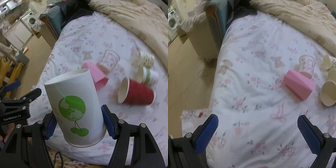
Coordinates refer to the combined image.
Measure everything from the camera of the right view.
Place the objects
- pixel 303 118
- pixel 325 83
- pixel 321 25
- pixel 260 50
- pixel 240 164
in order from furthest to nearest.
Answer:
pixel 321 25 > pixel 260 50 > pixel 325 83 > pixel 240 164 > pixel 303 118

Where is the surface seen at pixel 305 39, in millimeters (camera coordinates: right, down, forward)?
(315, -272, 445)

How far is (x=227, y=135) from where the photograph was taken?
0.654ft

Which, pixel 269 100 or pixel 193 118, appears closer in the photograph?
pixel 269 100

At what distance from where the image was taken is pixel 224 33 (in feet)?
1.46

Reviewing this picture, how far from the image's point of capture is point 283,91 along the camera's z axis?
0.28 m

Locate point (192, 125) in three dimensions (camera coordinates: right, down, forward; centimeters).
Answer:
(-42.0, 27.5, 50.3)

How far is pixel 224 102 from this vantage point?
0.25 metres

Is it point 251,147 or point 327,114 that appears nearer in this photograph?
point 251,147

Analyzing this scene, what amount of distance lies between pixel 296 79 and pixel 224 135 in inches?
9.83

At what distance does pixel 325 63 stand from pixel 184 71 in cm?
138.2

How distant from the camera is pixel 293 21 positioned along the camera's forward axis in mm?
490

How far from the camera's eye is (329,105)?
0.22 metres

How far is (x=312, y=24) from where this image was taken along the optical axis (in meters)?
0.42

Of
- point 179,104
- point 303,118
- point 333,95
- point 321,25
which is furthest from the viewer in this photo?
point 179,104

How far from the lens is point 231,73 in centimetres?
30.0

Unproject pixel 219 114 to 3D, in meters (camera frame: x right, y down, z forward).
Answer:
(-0.088, 0.080, 0.234)

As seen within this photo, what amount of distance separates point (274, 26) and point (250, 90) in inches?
17.81

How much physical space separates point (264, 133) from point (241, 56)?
0.27 meters

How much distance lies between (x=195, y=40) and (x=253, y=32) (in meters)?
0.56

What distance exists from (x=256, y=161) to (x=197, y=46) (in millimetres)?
943

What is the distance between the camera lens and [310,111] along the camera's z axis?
0.24 m

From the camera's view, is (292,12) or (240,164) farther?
(292,12)
